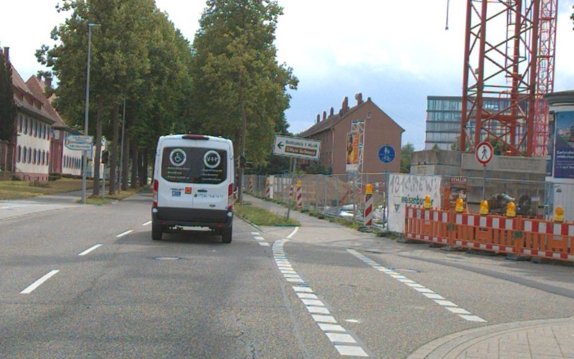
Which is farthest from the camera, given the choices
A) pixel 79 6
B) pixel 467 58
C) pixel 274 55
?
pixel 274 55

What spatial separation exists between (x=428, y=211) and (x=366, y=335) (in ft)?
59.5

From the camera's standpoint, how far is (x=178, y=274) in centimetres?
1453

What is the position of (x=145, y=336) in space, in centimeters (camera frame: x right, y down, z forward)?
(-133, 141, 865)

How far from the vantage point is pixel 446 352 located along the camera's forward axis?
8918mm

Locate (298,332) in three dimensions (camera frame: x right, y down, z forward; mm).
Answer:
(108, 1453, 9293)

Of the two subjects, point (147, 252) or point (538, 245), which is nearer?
point (147, 252)

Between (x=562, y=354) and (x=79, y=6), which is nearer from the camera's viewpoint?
(x=562, y=354)

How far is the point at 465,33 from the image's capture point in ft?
116

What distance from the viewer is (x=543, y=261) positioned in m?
23.3

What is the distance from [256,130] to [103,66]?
62.9 feet

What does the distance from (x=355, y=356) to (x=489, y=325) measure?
3.34m

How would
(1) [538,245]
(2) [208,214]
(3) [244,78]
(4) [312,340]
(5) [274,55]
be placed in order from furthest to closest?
(5) [274,55] > (3) [244,78] > (1) [538,245] > (2) [208,214] > (4) [312,340]

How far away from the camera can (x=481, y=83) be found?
33.7m

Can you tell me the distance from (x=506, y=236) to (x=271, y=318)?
17599mm

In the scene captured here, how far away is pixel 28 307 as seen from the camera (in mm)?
10390

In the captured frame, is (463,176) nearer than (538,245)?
No

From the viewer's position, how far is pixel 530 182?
84.7 ft

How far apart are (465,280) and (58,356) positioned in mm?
10518

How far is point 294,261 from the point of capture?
18002mm

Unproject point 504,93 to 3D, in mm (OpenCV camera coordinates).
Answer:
(7652, -2903, 33885)

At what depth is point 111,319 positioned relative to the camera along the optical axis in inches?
387

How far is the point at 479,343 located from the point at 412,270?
8.65m
